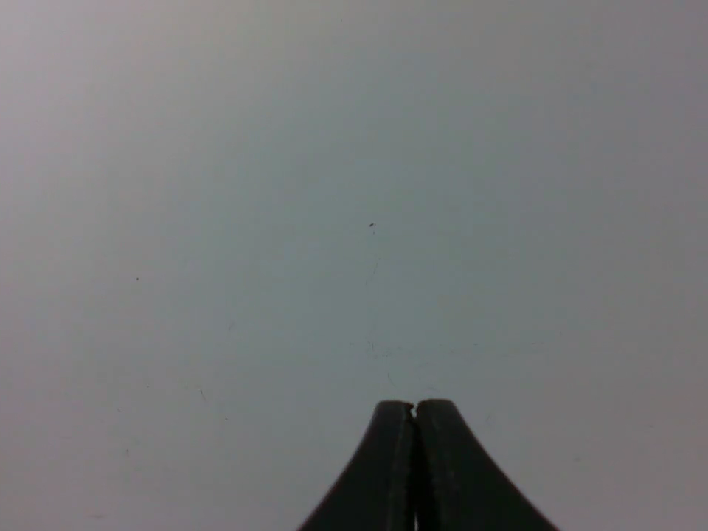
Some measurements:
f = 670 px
Between the surface at (x=17, y=258) and the surface at (x=659, y=52), the one lying at greater depth is the surface at (x=17, y=258).
The z-distance from the camera to the surface at (x=7, y=122) is 66.6 centimetres.
A straight line from the surface at (x=659, y=52) to the surface at (x=7, y=122) would be 58.7 centimetres long.
